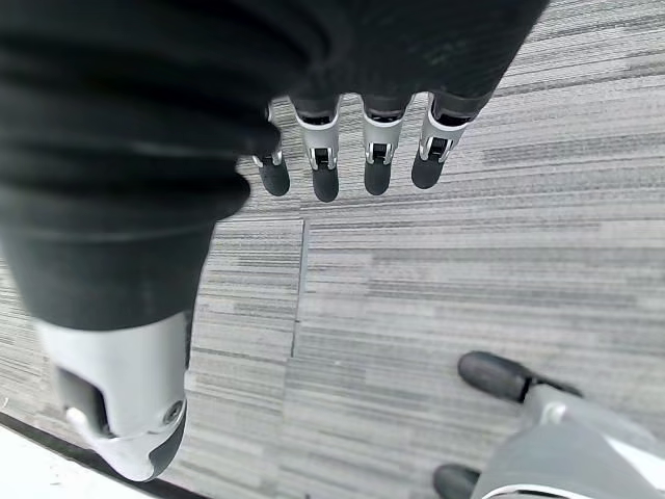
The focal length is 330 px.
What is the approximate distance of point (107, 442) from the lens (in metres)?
0.081

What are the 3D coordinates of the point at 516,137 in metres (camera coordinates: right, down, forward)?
(0.337, -0.217, 0.555)

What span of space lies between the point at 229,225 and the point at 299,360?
1.275ft

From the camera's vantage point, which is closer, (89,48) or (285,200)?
(89,48)

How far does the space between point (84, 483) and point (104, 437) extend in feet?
3.381

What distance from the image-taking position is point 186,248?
6.1 cm

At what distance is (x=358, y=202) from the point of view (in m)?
0.675

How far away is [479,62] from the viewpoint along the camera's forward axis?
74mm

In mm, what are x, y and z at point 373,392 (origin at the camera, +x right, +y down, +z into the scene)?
(106, 241, 619)

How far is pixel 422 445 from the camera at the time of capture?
57.1cm

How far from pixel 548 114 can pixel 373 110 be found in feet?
1.901

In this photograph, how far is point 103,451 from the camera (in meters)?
0.093

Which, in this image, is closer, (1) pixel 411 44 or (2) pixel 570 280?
(1) pixel 411 44

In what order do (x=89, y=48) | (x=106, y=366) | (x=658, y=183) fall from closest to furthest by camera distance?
1. (x=89, y=48)
2. (x=106, y=366)
3. (x=658, y=183)

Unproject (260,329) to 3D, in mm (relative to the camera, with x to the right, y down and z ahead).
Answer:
(-133, 147, 753)

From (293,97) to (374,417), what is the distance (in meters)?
0.634

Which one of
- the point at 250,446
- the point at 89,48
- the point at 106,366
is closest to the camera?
the point at 89,48

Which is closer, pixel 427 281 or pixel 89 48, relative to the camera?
pixel 89 48

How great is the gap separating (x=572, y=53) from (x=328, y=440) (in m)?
0.812

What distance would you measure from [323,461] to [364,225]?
1.568 feet

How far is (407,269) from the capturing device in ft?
2.013

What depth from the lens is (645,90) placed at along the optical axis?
484 millimetres

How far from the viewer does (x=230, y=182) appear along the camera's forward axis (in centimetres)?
6.4
